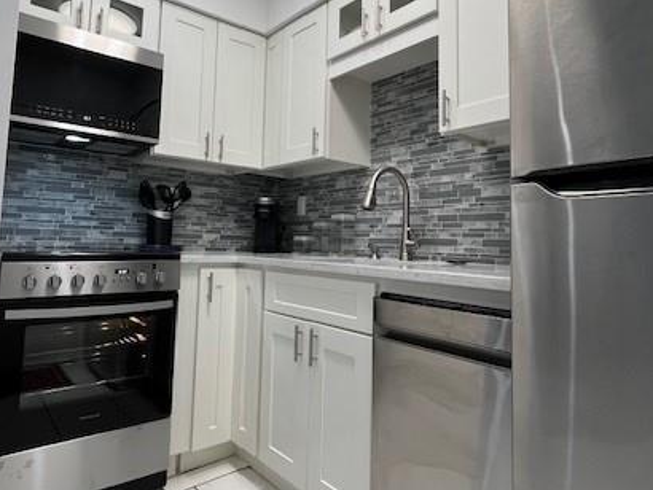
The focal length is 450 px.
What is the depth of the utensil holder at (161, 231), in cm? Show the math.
Endpoints: (159, 210), (159, 247)
True size ~ 18.6 cm
Apparent size = 247 - 210 = 37 px
Distance from the camera = focal length * true size / apparent size = 450 * 18.6 / 37 = 226.2 cm
